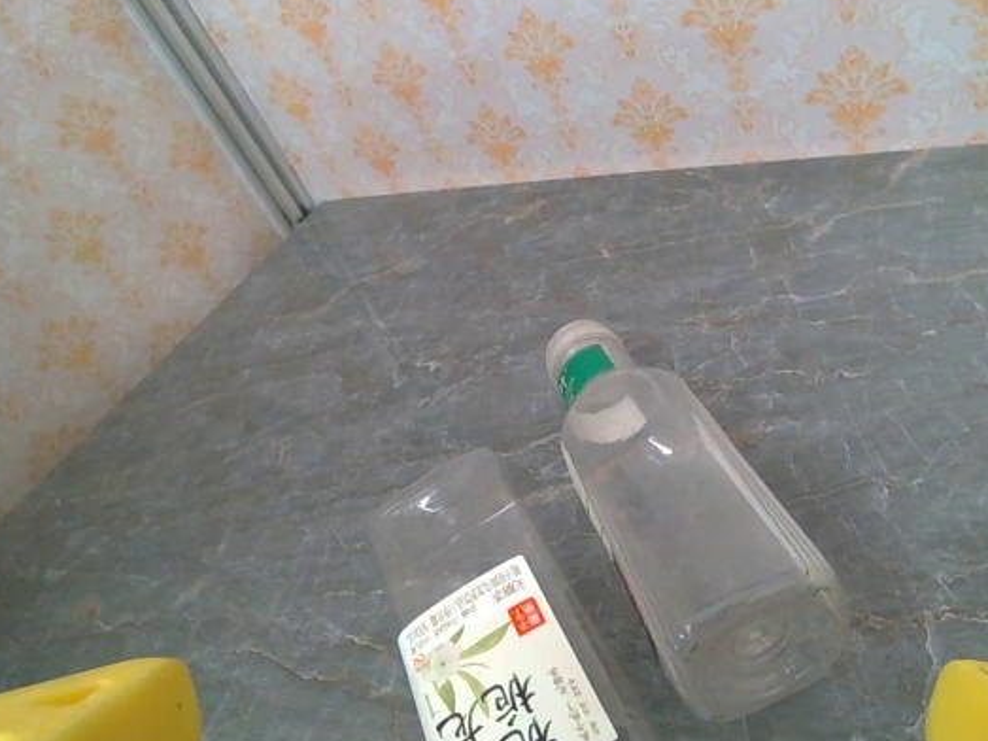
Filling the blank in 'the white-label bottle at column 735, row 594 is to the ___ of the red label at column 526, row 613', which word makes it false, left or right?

Left.

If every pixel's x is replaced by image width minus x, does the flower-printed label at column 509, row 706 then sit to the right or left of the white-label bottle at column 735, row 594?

Right.

